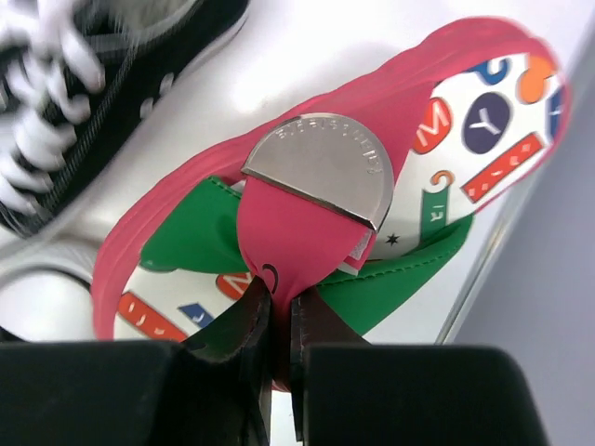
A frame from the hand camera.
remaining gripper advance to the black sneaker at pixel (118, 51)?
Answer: 0.087 m from the fingertips.
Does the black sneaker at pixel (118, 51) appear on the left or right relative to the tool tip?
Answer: I'd say left.
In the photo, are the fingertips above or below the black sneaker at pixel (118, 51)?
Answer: In the photo, the fingertips are below the black sneaker at pixel (118, 51).
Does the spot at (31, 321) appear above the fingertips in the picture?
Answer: No.
